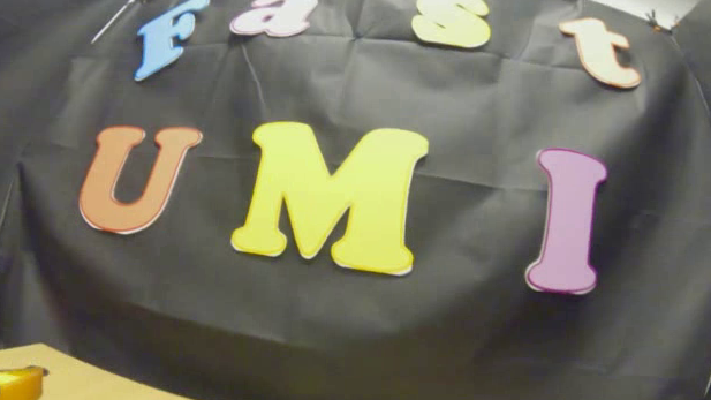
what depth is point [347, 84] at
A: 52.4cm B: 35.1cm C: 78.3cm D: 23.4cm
C
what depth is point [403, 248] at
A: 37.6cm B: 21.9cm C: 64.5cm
C
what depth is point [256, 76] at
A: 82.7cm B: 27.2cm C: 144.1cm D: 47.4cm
A
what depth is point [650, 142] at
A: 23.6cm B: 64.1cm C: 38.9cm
B
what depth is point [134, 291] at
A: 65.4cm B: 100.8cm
A
